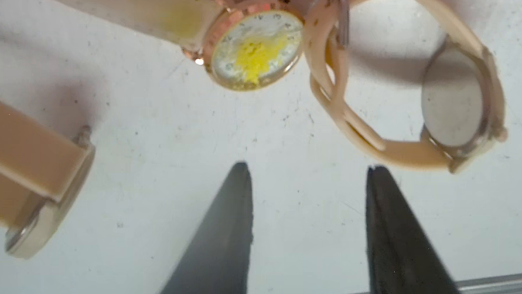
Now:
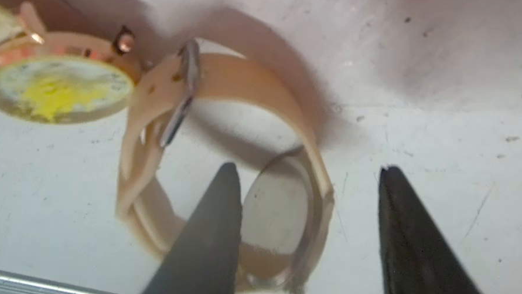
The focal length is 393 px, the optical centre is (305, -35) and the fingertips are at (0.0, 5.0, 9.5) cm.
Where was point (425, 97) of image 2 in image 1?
out of view
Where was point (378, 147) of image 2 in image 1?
[509, 9]
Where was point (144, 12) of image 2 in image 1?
out of view
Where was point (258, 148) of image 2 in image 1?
[411, 60]
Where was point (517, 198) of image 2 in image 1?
out of view
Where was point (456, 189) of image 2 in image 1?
out of view
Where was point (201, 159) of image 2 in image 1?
[371, 94]
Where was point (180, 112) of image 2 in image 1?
[344, 21]
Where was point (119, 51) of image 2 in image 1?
[285, 0]
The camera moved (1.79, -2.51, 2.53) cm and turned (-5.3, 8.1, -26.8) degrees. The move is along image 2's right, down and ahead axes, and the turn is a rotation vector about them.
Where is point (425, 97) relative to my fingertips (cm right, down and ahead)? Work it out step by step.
Same point in image 1: out of view, so can't triangulate
Estimated depth ≈ 10.7 cm
Right of the camera ≈ 3.3 cm
Down from the camera ≈ 3.4 cm
From the fingertips = (right, down, depth) - fingertips = (3.3, 3.4, 10.7) - (0.0, 5.0, 9.5) = (3.3, -1.6, 1.2) cm
Between the fingers? no
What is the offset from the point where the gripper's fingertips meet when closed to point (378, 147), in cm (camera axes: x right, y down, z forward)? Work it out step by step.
Same point in image 1: (509, 9)
Lens distortion: small, but non-square pixels can throw off triangulation
Estimated depth ≈ 12.2 cm
Right of the camera ≈ 2.3 cm
Down from the camera ≈ 5.3 cm
From the fingertips = (right, down, depth) - fingertips = (2.3, 5.3, 12.2) - (0.0, 5.0, 9.5) = (2.3, 0.3, 2.7) cm
Between the fingers? no
